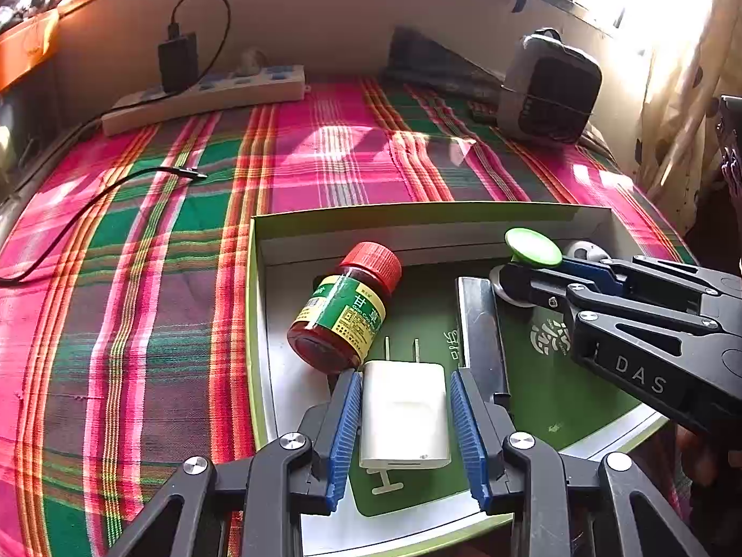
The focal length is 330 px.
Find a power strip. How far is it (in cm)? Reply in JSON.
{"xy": [206, 96], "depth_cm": 26.3}
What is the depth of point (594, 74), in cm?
26.3
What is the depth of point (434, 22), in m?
0.35
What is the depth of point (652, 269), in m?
0.14
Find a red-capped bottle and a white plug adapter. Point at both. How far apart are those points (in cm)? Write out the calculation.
Red-capped bottle: at (345, 313), depth ≈ 12.3 cm
White plug adapter: at (405, 414), depth ≈ 11.5 cm
Difference across the image ≈ 4.3 cm
Depth difference = 12.3 - 11.5 = 0.8 cm
Distance = √(difference across the image² + depth difference²) = √(4.3² + 0.8²) = 4.4 cm
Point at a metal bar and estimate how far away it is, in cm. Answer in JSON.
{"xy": [479, 321], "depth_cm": 15.8}
